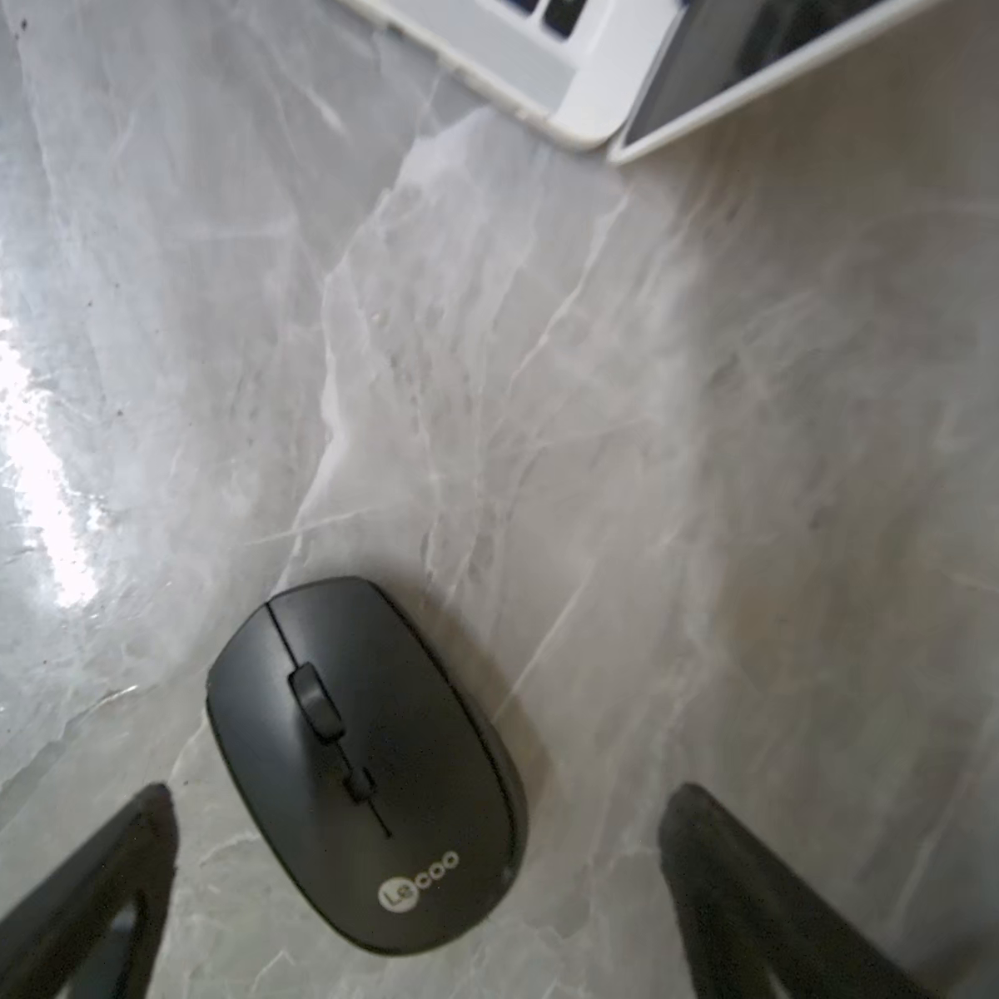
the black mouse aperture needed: 5.8 cm.
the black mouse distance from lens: 13.2 cm.
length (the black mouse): 9.0 cm.
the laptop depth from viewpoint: 12.5 cm.
